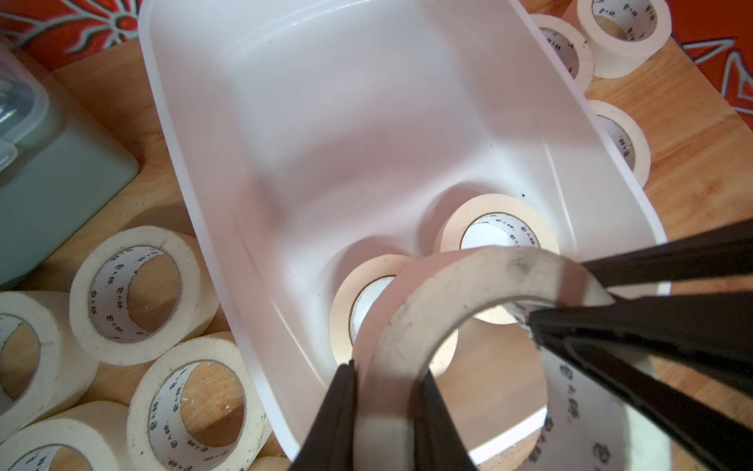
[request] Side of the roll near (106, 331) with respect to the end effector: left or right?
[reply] Left, as far as I can tell.
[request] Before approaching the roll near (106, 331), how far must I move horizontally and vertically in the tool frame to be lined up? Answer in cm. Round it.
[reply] The sideways and vertical offset from the gripper's axis to the roll near (106, 331) is 24 centimetres left and 9 centimetres down.
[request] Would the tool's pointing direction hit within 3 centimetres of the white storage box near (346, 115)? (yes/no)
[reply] no
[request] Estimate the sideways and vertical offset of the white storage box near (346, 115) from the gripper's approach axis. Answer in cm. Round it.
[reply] The gripper should go 4 centimetres left and 6 centimetres up.
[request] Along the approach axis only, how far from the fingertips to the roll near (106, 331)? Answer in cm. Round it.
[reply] The roll near (106, 331) is 11 centimetres ahead.
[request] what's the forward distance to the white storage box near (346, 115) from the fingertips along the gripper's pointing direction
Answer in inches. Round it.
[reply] 11 inches more.
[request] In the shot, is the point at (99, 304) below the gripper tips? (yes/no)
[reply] No.
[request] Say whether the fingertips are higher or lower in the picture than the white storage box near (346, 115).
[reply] The fingertips are lower in the picture.
